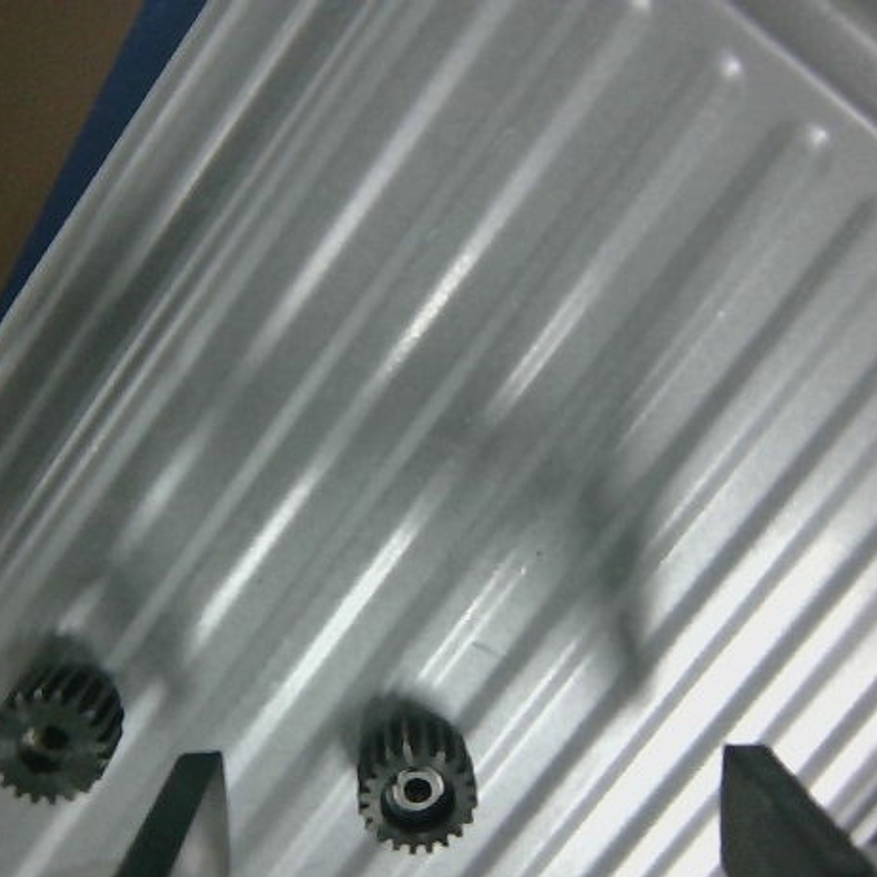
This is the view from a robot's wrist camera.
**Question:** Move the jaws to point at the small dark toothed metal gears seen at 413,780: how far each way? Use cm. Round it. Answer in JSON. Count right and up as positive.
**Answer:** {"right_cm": -1, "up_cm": 0}

